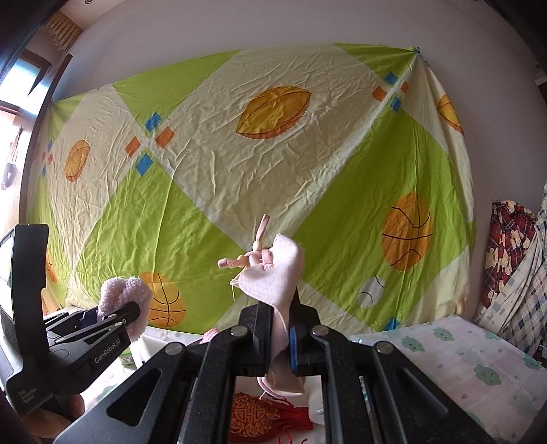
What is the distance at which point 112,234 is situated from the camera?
371 mm

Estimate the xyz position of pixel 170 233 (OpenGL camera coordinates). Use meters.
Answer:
(-0.204, 0.003, -0.370)

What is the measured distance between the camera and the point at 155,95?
354 millimetres

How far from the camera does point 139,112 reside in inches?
14.02

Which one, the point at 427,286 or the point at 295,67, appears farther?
the point at 427,286

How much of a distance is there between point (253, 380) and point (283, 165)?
1.123ft

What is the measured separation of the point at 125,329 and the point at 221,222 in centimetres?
26.8

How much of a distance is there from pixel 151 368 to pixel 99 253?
508 mm

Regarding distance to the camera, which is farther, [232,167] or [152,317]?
[152,317]

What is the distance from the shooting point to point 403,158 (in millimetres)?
373

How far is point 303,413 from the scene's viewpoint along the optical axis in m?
0.176

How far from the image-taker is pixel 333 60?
34.8 centimetres

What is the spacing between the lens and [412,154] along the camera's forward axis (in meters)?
0.368

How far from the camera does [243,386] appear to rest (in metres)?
0.200

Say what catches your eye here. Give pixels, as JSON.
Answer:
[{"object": "drawstring", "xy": [254, 257]}, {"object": "thin pink cloth pouch", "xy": [277, 276]}, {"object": "red embroidered pouch", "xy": [259, 416]}]

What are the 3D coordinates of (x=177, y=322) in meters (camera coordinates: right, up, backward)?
(-0.224, -0.200, -0.413)

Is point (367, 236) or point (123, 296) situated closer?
point (123, 296)

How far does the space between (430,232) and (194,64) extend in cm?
67.4
